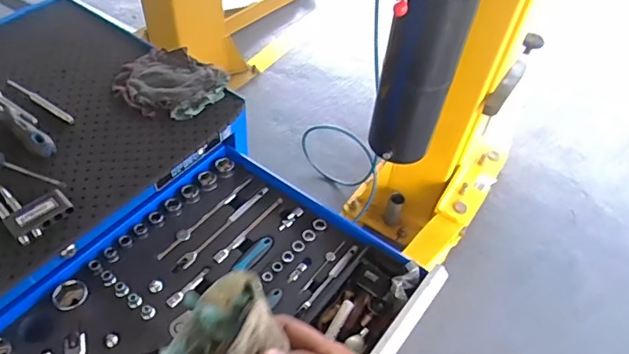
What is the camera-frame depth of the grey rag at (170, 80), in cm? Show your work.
Edges: (111, 85), (228, 85)
Physical span across the line of sight ~ 18.6 cm
Span in the image = 228 - 111 = 117 px
Focal length ~ 490 px
Depth = focal length * physical span / span in the image = 490 * 18.6 / 117 = 77.9 cm
